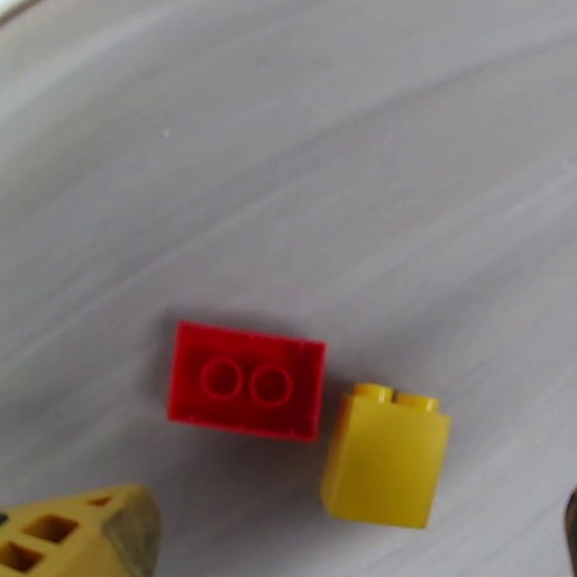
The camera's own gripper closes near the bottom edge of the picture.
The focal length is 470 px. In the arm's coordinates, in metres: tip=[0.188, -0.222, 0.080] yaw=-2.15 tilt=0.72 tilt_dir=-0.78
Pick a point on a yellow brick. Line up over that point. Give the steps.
Yellow brick: pixel (388, 442)
Where the gripper would land: (336, 485)
Gap right in the image: about 0.015 m
Gap up in the image: about 0.013 m
Image right, in the arm's axes = (cos(yaw), sin(yaw)) = (cos(-2.15), sin(-2.15)) = (-0.547, -0.837)
Image up, in the arm's axes = (-sin(yaw), cos(yaw)) = (0.837, -0.547)
Move = gap right * image right + gap up * image up = 0.015 * (-0.547, -0.837) + 0.013 * (0.837, -0.547) = (0.003, -0.020) m
New position = tip + move = (0.188, -0.222) + (0.003, -0.020) = (0.191, -0.242) m
Distance to move = sqrt(0.003^2 + (-0.020)^2) = 0.02022 m
Lined up already (within 0.02 m)? 0.02022 >= 0.02, so no
